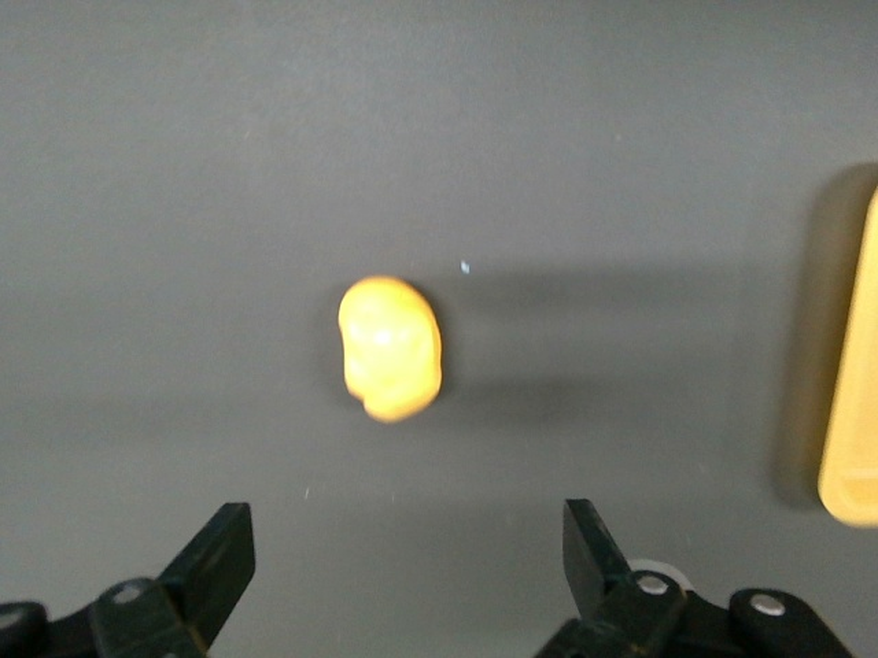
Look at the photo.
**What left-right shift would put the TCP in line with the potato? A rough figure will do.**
Close to 2 centimetres left.

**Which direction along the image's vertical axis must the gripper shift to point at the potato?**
Go up.

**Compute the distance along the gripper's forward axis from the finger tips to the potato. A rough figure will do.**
Around 17 centimetres to go.

